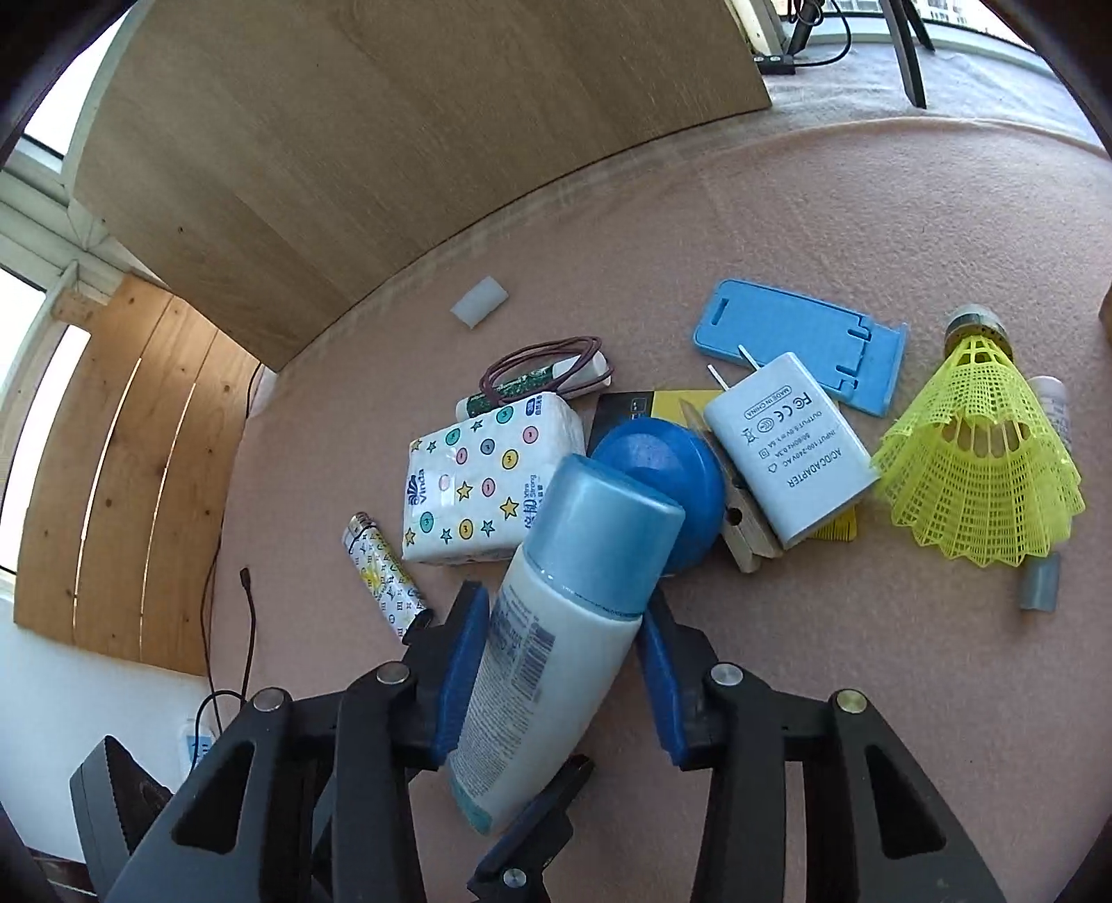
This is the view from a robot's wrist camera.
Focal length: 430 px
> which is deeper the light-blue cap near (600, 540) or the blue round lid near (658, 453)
the blue round lid
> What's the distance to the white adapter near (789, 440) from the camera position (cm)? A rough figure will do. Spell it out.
ten centimetres
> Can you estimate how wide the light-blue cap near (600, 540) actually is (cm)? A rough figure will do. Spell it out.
three centimetres
